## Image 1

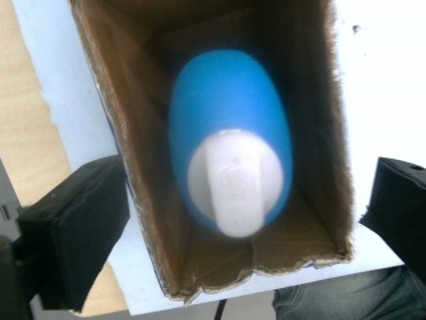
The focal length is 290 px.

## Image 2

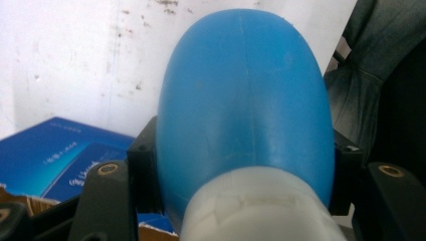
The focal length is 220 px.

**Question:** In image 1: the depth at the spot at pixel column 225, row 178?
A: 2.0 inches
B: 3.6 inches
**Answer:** B

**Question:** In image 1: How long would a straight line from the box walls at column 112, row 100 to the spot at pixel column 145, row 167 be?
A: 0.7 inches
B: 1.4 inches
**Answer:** B

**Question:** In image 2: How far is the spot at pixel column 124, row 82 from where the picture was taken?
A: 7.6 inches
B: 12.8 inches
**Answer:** B

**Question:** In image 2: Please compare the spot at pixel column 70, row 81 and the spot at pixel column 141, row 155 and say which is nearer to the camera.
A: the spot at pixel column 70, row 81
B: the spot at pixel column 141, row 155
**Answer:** B

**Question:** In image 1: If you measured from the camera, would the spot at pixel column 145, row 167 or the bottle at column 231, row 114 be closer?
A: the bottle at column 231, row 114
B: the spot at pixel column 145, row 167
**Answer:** A

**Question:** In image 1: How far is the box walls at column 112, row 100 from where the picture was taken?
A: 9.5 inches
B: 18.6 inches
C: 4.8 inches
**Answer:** C

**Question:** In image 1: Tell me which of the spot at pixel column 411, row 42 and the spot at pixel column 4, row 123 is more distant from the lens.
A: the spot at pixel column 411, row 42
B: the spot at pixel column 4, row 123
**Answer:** B

